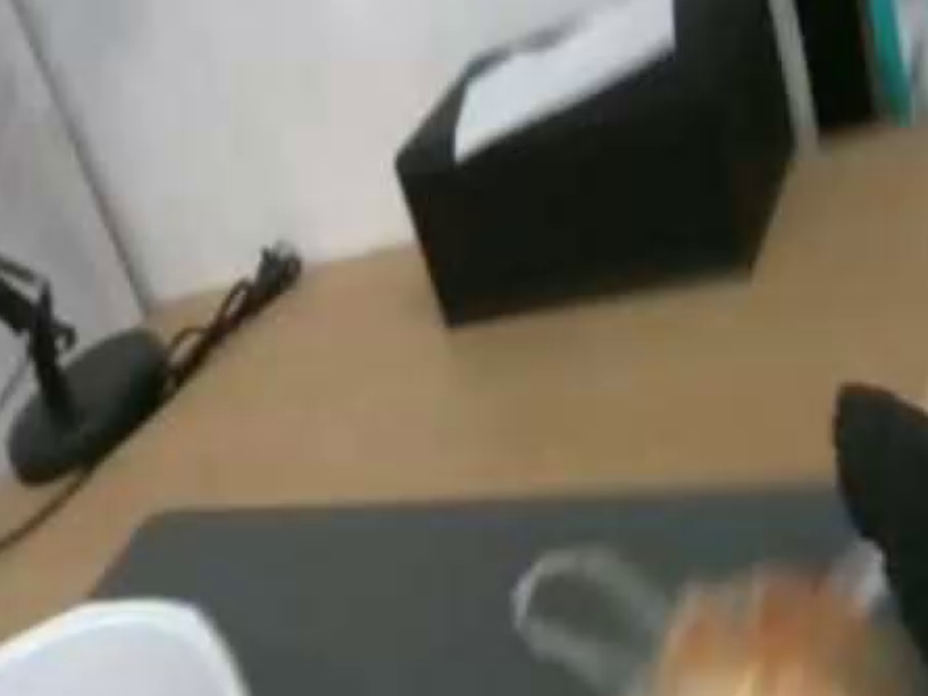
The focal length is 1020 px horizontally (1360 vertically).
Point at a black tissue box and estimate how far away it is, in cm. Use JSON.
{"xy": [640, 184], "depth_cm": 57.2}
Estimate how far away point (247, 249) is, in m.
0.929
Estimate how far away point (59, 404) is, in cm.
86.3
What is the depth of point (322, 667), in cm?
48.2
